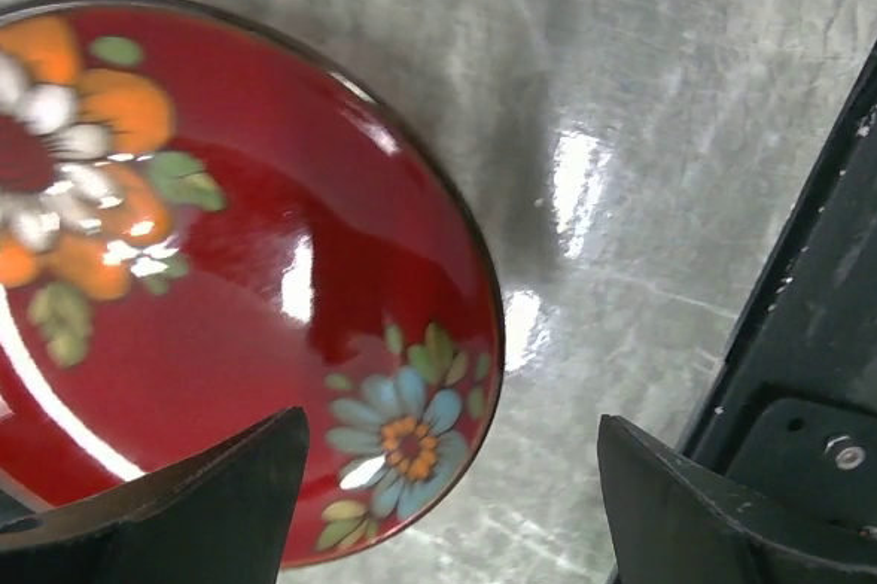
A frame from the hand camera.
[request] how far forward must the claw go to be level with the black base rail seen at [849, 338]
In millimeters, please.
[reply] 58
